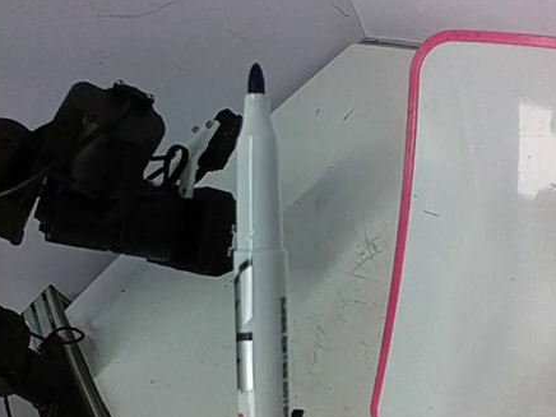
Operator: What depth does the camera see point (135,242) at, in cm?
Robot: 31.3 cm, roughly.
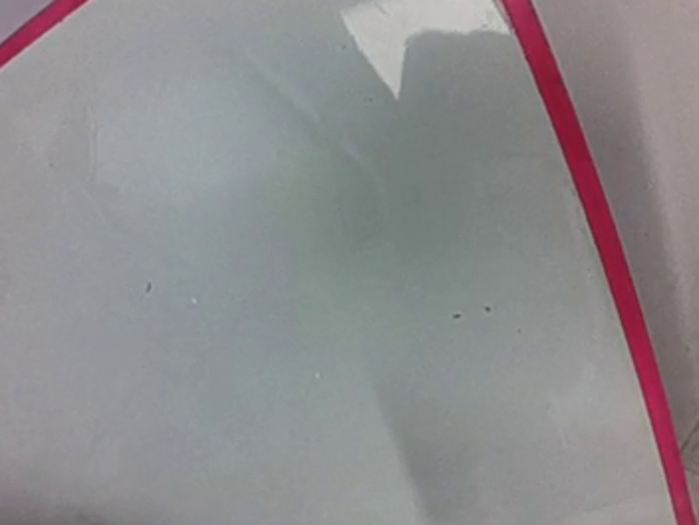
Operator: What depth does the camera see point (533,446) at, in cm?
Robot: 19.6 cm, roughly.
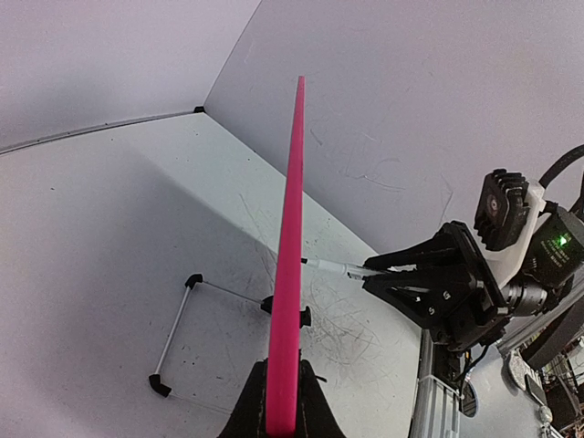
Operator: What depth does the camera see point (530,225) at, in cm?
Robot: 16.9 cm, roughly.
